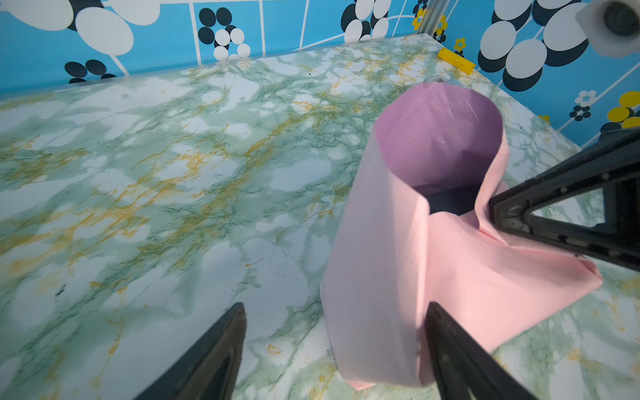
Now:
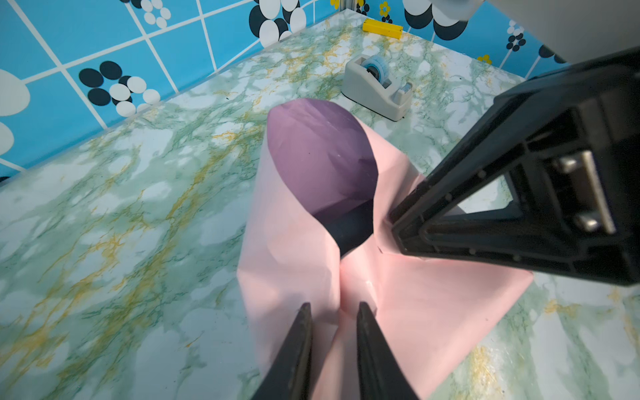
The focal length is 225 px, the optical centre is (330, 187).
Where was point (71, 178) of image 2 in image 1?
[169, 94]
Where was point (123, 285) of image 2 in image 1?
[201, 196]
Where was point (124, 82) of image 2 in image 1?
[229, 30]
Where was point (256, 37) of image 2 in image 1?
[342, 31]
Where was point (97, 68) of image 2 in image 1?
[215, 11]
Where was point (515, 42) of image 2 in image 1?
[579, 112]
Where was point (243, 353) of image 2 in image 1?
[292, 289]
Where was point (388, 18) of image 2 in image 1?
[461, 53]
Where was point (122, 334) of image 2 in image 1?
[194, 235]
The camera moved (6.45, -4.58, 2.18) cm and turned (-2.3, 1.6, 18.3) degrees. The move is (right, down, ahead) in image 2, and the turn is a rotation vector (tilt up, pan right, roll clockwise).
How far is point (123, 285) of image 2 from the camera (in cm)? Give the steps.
Match in image 1: (201, 196)
Lens distortion: small
With the camera's turn undone = (201, 196) rotated by (2.3, -1.6, -18.3) degrees = (201, 229)
Disparity in x = 201 - 123 = 78 px
Pixels from centre = 201 - 330 = -129 px
Depth = (focal length * move right - pixels from centre * move ahead) / disparity = (225 * 6.45 - (-129) * 2.18) / 78 = (1451.25 - (-281.22)) / 78 = 1732.47 / 78 = 22.2 cm
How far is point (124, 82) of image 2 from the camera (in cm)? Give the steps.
Match in image 1: (229, 30)
Lens distortion: small, but non-square pixels can throw off triangulation
Estimated depth ~ 35.2 cm
